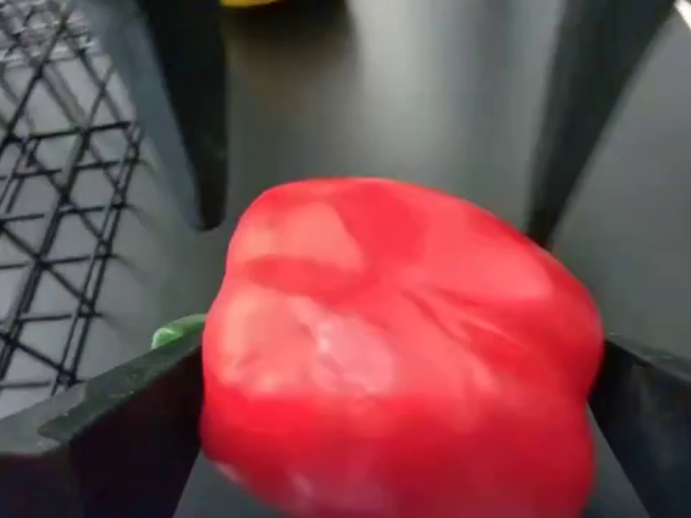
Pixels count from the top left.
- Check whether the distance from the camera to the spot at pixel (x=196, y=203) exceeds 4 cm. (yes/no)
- yes
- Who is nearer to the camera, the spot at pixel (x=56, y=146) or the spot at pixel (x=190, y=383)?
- the spot at pixel (x=190, y=383)
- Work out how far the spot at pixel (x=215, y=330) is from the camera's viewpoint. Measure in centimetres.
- about 8.4 cm
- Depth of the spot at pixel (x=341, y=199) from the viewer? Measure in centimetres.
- about 9.2 cm
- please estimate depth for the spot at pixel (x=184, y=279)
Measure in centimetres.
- about 17.7 cm
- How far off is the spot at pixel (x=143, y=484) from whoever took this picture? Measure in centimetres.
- about 7.5 cm
